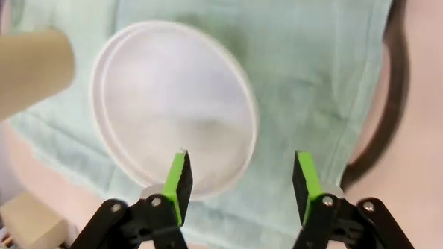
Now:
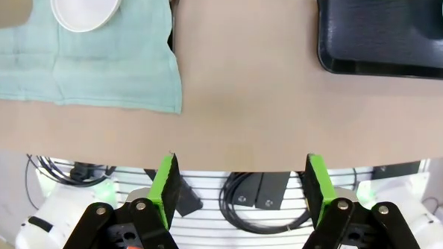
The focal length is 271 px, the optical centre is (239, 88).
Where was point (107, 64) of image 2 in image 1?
[200, 216]
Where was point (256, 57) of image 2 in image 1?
[429, 245]
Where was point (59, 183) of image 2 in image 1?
hidden
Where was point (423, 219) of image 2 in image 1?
out of view
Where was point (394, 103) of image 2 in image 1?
out of view
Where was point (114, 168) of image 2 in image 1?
hidden
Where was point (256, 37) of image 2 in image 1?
[442, 222]
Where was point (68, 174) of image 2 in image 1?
hidden
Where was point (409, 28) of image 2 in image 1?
out of view
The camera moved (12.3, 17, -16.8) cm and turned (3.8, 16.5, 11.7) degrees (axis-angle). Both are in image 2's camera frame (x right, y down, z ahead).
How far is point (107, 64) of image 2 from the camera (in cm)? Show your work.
Same point in image 1: (200, 216)
Lens distortion: too large to triangulate
Estimated depth ≈ 36.0 cm
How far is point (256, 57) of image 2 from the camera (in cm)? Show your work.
Same point in image 1: (429, 245)
Lens distortion: too large to triangulate
Estimated depth ≈ 38.3 cm
